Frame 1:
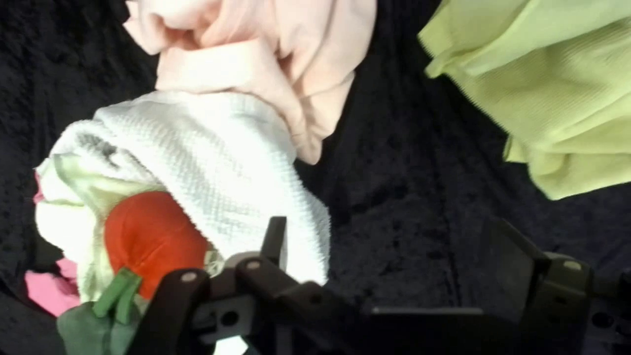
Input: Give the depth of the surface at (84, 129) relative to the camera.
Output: About 27.7 centimeters.
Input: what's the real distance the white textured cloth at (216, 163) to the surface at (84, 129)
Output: About 11.1 centimeters.
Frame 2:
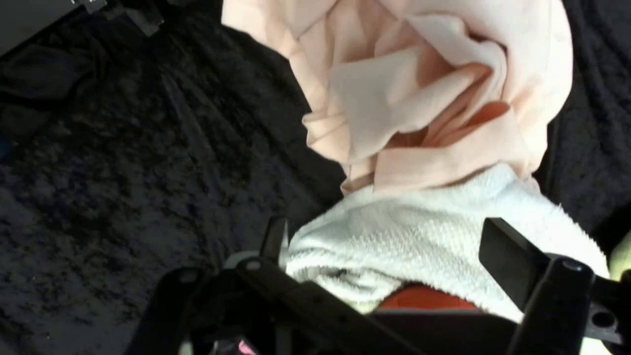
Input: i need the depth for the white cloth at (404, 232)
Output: About 23.6 centimeters.
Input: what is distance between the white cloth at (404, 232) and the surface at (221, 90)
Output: About 17.7 centimeters.
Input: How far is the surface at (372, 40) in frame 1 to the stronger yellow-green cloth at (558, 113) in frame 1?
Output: About 13.7 centimeters.
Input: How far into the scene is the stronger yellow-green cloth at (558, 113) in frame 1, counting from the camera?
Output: About 22.8 centimeters.
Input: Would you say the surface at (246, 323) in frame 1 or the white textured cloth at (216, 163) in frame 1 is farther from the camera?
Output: The white textured cloth at (216, 163) in frame 1.
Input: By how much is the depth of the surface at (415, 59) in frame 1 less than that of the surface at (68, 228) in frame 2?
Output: 5.9 centimeters.
